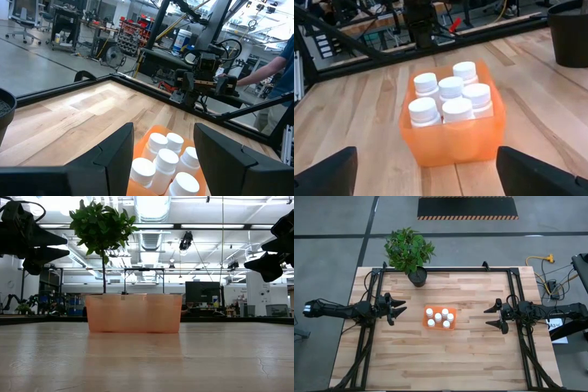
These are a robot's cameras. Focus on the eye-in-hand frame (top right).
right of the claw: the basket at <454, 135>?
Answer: yes
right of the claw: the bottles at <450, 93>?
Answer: yes
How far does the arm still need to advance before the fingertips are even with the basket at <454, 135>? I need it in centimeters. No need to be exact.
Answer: 16 cm
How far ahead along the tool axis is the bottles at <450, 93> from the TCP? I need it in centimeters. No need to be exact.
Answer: 21 cm
